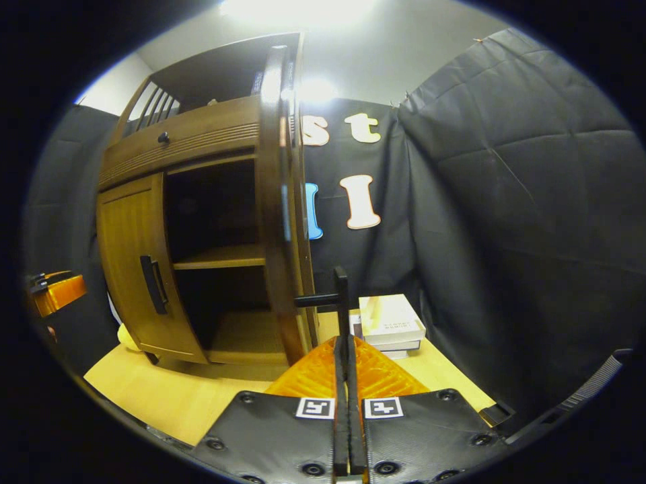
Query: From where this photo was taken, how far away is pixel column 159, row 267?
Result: 35.5 centimeters
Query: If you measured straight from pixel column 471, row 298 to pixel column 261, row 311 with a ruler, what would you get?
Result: 83.1 centimeters
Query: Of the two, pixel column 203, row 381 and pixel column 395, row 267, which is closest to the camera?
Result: pixel column 203, row 381
